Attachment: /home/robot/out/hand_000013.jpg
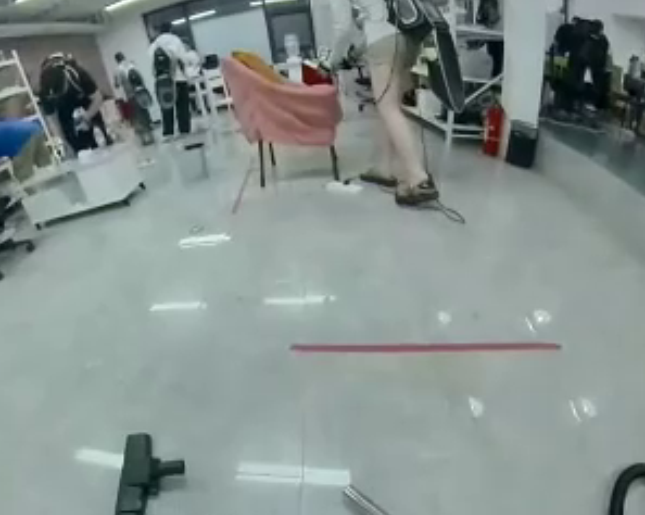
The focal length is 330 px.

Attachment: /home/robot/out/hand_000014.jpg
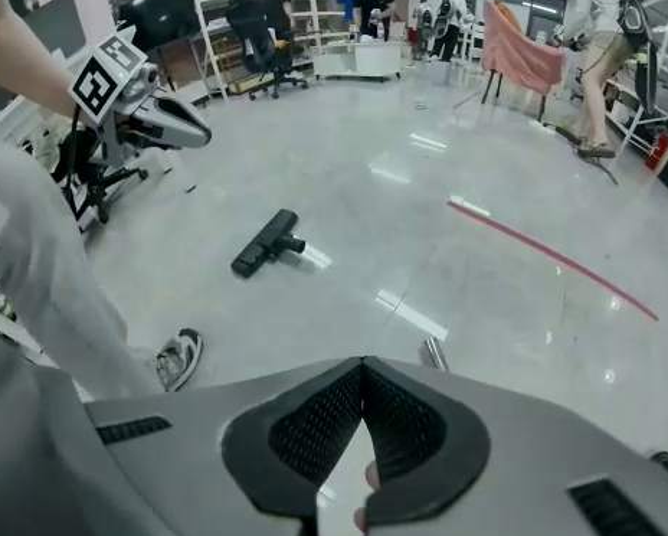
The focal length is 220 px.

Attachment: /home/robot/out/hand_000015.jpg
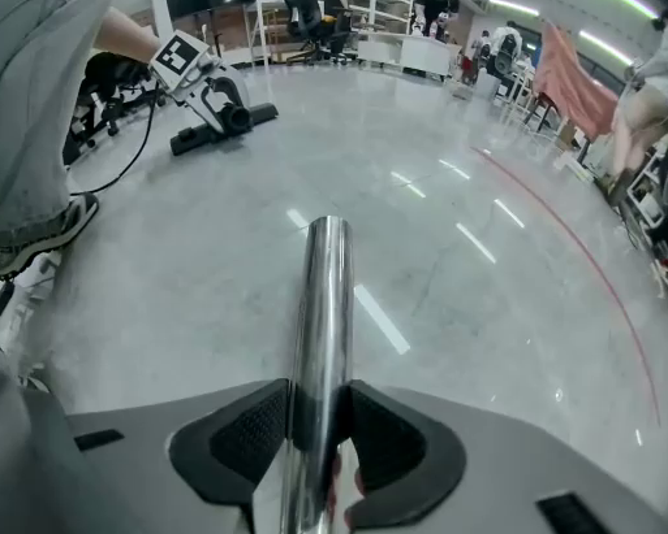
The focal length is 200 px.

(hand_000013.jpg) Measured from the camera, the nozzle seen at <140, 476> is 55.8 centimetres away.
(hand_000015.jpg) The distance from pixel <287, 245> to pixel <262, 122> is 40.5 centimetres.
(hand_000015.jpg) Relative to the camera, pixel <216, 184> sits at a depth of 25.3 centimetres.
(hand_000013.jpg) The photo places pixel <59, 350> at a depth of 98.4 centimetres.
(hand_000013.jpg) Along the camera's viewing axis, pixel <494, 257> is 151.8 centimetres out.
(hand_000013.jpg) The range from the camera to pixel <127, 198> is 251.5 centimetres.
